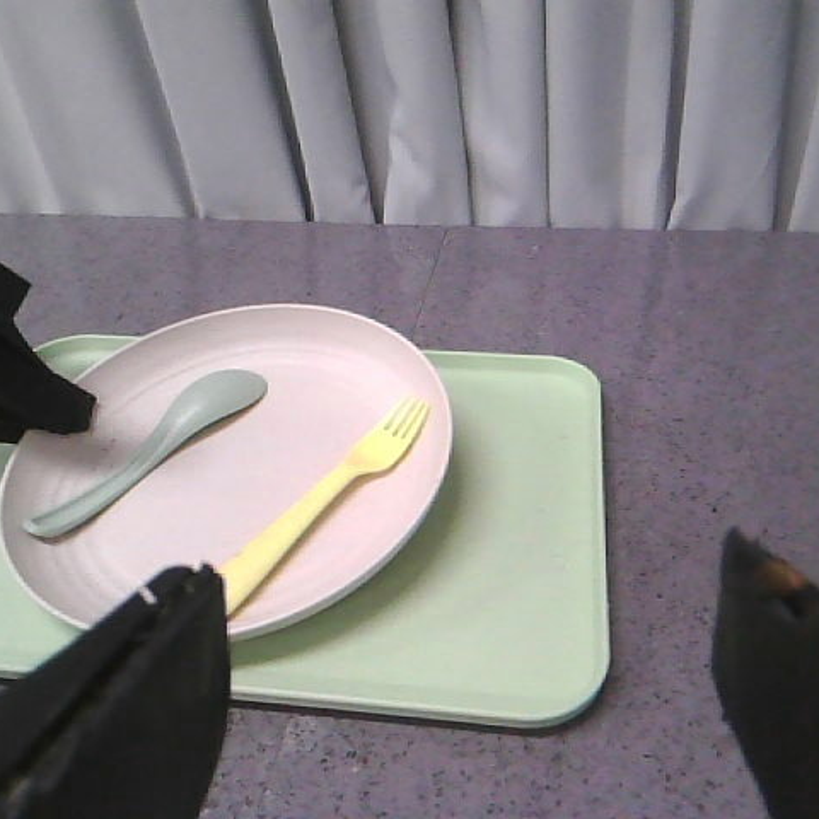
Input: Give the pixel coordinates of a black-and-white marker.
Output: not found
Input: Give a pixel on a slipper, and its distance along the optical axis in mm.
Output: no slipper in this image
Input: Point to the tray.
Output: (522, 514)
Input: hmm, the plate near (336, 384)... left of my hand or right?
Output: left
